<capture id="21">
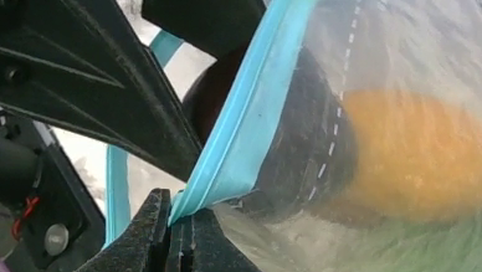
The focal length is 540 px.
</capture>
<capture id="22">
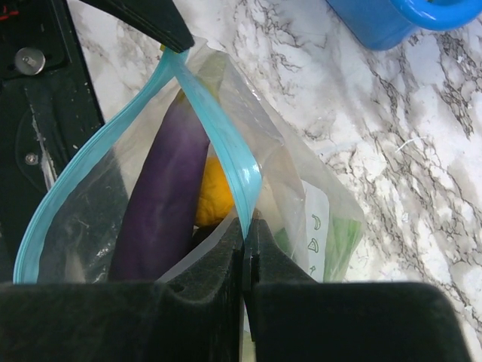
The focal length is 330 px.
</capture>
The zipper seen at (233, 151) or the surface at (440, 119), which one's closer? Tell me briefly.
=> The nearer one is the zipper seen at (233, 151).
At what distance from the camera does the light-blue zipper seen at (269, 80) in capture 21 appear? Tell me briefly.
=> About 0.135 metres from the camera.
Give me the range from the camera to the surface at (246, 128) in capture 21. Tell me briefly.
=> Looks like 0.128 metres.
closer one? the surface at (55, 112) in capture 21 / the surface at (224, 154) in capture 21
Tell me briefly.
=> The surface at (224, 154) in capture 21 is in front.
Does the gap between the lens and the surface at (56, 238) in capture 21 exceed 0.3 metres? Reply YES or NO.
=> YES
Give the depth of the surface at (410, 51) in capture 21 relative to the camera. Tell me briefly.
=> 0.171 metres, roughly.
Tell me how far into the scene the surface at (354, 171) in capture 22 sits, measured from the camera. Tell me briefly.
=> 0.347 metres, roughly.
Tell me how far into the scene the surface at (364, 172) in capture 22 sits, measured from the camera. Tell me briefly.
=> About 0.347 metres from the camera.
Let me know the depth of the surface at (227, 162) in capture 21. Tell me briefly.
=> Its depth is about 0.126 metres.
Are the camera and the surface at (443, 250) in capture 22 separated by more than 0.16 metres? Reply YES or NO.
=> YES
